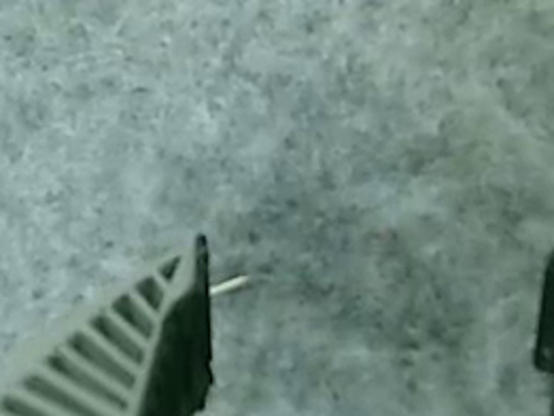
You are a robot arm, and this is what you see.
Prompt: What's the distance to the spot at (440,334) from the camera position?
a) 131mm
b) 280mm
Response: a)

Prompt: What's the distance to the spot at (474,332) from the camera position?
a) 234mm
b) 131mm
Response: b)

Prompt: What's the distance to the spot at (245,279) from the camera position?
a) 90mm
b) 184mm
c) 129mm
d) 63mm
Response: c)

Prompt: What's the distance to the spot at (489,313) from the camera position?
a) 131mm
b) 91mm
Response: a)

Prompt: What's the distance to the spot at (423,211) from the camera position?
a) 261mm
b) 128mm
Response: b)

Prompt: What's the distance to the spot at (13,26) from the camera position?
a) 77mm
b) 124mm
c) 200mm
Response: b)

